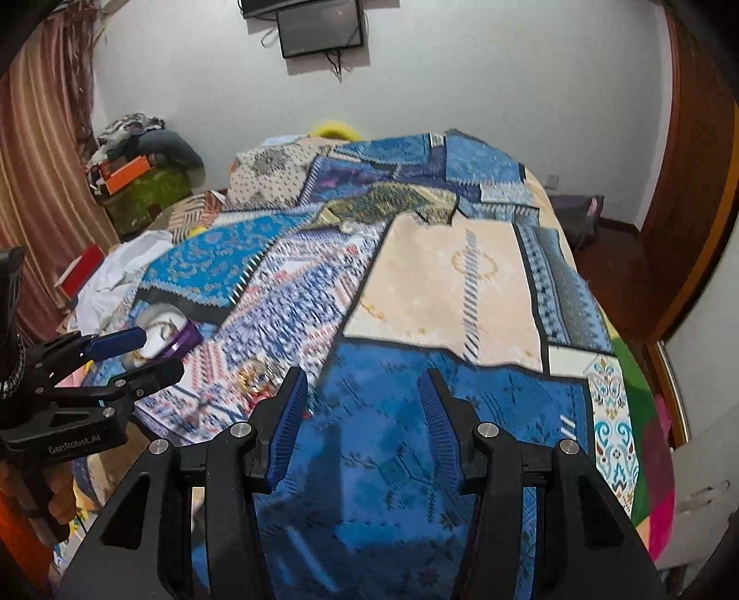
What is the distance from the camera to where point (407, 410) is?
0.516 feet

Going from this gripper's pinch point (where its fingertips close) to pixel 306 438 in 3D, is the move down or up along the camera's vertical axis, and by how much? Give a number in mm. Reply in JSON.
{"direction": "down", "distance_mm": 39}

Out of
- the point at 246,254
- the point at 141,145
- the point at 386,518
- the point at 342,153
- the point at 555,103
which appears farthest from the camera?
the point at 141,145

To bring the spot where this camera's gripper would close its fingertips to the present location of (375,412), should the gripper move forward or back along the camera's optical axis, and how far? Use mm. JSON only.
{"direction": "forward", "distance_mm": 27}

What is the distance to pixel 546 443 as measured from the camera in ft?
0.461

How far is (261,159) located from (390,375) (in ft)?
2.174

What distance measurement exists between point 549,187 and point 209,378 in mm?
1818

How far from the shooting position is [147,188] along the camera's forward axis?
115.8 cm

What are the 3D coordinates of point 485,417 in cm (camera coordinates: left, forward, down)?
(-7.8, 15.6, 6.9)

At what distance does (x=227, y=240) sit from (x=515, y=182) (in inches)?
24.37

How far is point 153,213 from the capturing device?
1043mm

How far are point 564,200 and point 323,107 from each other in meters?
1.377

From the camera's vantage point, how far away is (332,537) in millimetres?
99

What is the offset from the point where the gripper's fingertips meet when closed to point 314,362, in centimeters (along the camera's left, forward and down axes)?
(3.4, 7.3, 0.4)

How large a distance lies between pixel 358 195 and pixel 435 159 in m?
0.307

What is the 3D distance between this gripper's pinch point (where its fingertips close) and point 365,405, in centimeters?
4.0

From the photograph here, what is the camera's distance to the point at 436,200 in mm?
466

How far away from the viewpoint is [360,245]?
0.969 feet

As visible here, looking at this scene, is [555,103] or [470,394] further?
[555,103]

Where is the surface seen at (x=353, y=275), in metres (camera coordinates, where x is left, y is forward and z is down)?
(0.006, 0.269, -0.028)

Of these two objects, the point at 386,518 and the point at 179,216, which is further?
the point at 179,216

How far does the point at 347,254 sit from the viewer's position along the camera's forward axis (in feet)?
0.933

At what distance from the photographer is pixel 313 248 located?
35.7 centimetres

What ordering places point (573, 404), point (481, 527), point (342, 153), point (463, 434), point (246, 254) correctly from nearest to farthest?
point (481, 527) < point (463, 434) < point (573, 404) < point (246, 254) < point (342, 153)

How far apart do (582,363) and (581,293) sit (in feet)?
0.333

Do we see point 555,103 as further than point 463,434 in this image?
Yes

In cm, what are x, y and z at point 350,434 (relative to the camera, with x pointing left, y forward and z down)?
(0.5, 14.5, 7.0)
